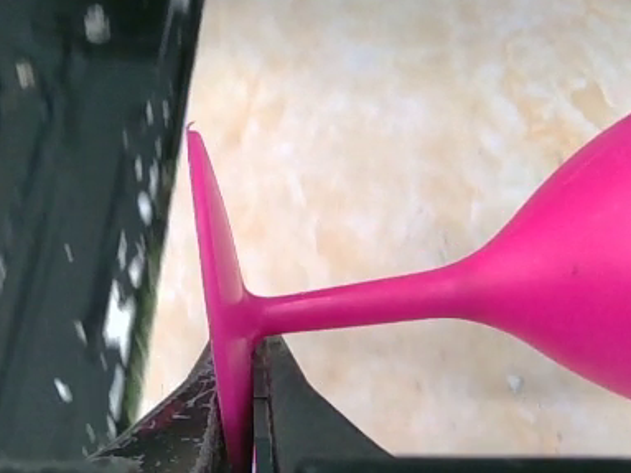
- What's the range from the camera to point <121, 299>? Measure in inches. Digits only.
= 10.9
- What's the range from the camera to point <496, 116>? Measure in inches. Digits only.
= 15.2
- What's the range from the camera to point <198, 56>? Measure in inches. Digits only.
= 14.4
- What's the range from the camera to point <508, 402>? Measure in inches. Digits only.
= 11.4
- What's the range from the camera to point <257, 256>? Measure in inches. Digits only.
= 12.0
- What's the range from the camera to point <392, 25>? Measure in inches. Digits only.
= 16.2
